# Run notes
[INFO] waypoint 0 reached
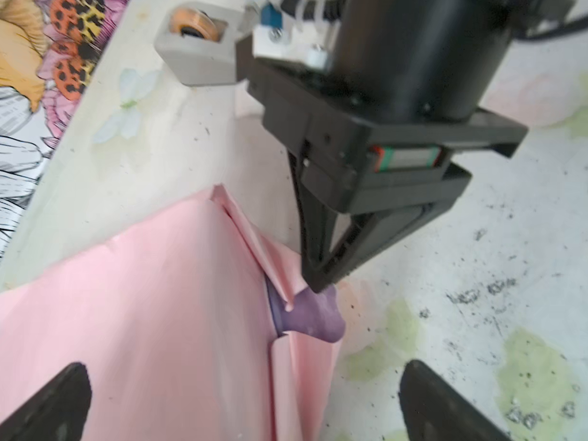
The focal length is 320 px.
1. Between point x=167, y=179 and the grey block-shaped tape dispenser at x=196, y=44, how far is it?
My estimate is 12.1 centimeters.
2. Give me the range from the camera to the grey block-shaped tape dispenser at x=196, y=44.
I'd say 27.8 centimeters.
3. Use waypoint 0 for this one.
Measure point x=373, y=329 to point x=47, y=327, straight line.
I'd say 20.3 centimeters.
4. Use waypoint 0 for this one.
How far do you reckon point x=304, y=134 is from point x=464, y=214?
Roughly 13.7 centimeters in a straight line.
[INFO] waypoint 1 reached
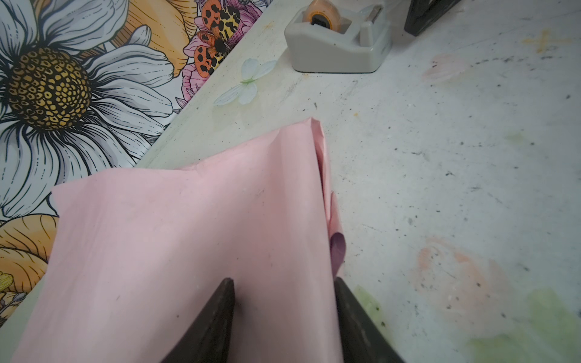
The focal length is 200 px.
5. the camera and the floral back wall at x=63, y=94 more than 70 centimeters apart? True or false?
False
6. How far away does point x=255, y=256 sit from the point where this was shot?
Looks like 9.7 centimeters.
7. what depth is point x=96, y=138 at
Around 33.4 centimeters.
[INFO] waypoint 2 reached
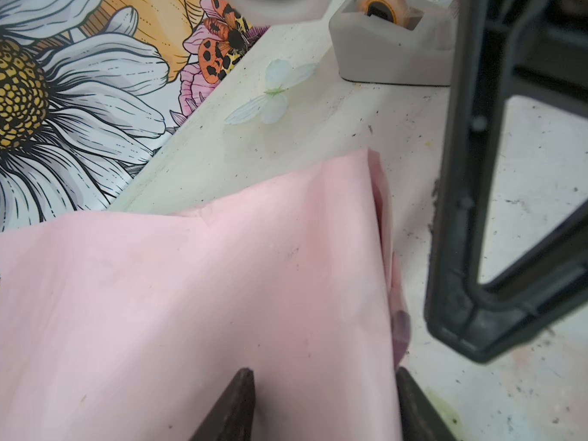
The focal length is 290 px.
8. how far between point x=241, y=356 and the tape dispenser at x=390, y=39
Straight line: 23.2 centimeters.
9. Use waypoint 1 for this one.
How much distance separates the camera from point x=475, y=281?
11.7 centimeters from the camera.
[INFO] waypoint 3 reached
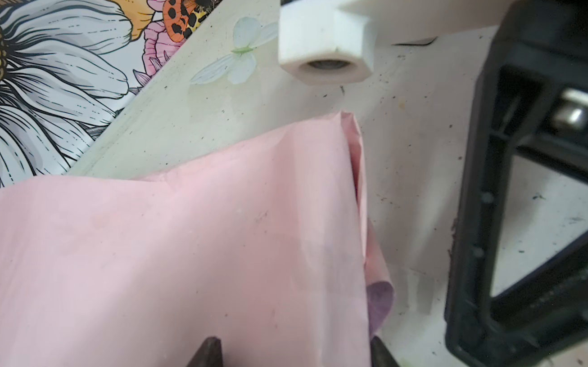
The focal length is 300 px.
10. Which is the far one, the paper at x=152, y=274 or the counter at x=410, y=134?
The counter lies farther out.
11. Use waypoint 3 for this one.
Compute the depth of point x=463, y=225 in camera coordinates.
Its depth is about 8.4 centimeters.
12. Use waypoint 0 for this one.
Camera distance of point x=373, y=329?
Its depth is about 20.1 centimeters.
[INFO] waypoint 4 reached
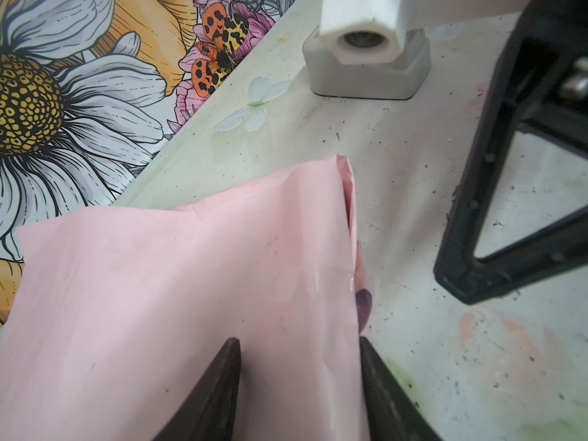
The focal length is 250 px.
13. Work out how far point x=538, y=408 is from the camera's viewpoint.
It's about 11.0 centimeters away.
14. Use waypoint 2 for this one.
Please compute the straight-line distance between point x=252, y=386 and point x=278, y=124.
Straight line: 24.9 centimeters.
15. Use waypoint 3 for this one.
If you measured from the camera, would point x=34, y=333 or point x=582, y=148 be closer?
Point x=582, y=148 is closest.
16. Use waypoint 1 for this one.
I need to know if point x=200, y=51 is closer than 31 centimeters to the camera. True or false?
False
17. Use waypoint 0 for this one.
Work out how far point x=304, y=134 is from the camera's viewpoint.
10.4 centimeters.
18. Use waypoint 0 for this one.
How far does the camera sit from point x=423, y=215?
Depth: 13.5 centimeters.
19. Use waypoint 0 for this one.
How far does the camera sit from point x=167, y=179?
The depth is 30.1 centimeters.
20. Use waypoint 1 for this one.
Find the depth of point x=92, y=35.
Roughly 29.4 centimeters.
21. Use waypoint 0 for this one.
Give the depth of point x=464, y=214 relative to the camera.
Estimated at 20.2 centimeters.
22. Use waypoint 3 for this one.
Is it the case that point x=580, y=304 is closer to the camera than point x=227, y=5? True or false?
True
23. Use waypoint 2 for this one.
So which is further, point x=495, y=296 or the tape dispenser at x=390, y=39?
It would be the tape dispenser at x=390, y=39.
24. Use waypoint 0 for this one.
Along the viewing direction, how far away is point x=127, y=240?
18.4 centimeters.
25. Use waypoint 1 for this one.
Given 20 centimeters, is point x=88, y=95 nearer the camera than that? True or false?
False
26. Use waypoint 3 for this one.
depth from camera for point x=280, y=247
Around 10.0 centimeters.
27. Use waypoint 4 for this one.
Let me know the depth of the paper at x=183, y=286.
I'd estimate 11.8 centimeters.
